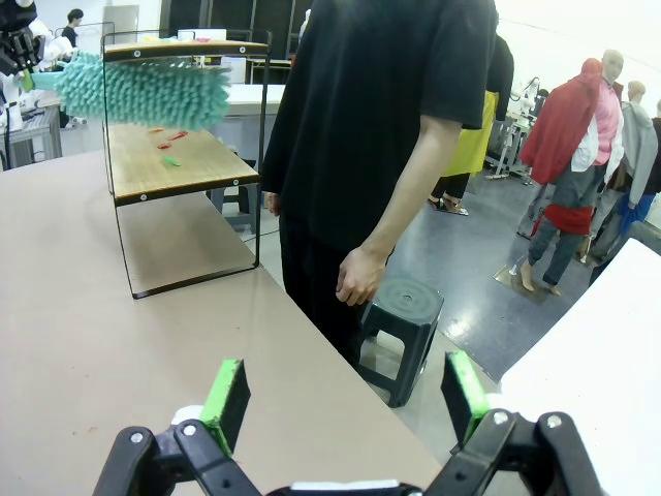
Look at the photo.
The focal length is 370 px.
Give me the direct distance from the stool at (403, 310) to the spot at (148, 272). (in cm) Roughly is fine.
About 90 centimetres, straight-line.
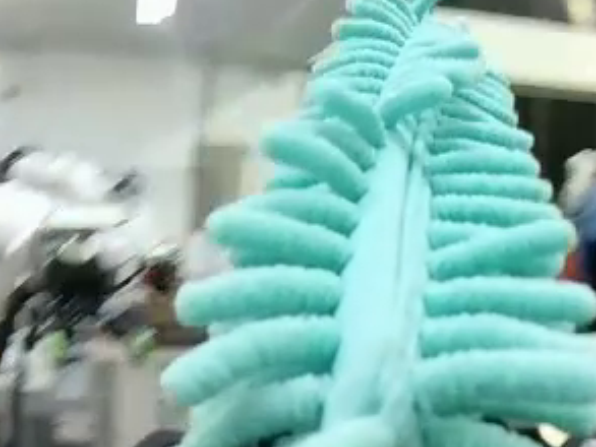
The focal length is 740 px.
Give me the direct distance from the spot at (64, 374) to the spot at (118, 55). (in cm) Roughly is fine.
About 409 centimetres, straight-line.
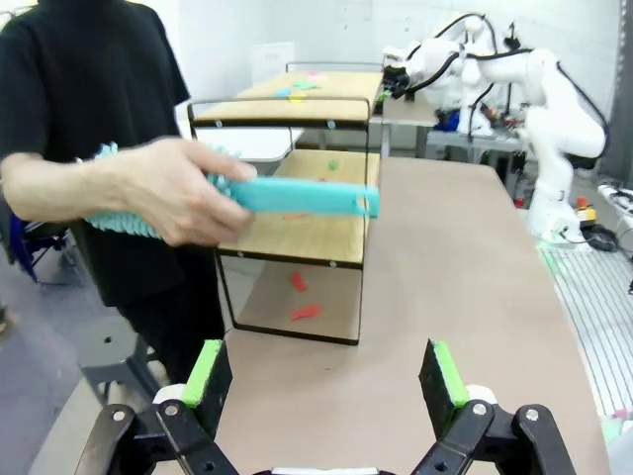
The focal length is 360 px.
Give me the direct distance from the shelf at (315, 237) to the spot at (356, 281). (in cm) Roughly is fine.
About 20 centimetres, straight-line.
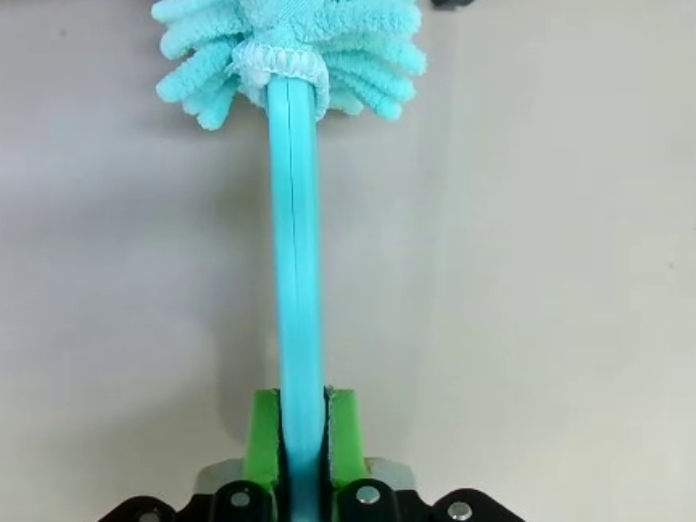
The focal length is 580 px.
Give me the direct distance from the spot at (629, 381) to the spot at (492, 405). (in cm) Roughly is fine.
About 7 centimetres, straight-line.
